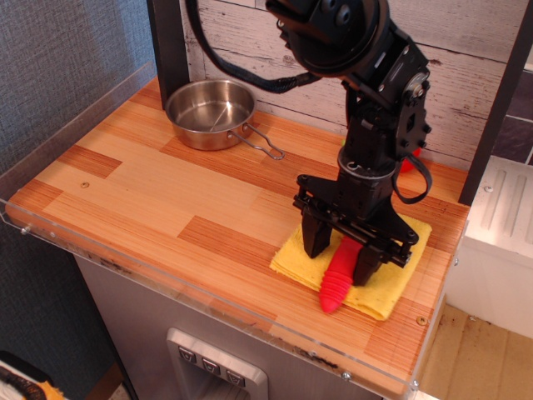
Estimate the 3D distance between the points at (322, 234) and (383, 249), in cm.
6.5
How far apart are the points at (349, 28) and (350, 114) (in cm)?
11.5
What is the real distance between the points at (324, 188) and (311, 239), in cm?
4.5
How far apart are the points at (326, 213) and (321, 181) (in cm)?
2.6
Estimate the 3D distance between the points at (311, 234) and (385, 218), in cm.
6.3
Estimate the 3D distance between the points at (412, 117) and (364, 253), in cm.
11.3
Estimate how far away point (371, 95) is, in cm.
27.2
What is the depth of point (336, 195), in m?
0.370
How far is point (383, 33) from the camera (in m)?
0.230
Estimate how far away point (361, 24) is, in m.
0.228
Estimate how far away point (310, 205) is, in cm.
39.8
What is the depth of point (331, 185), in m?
0.395
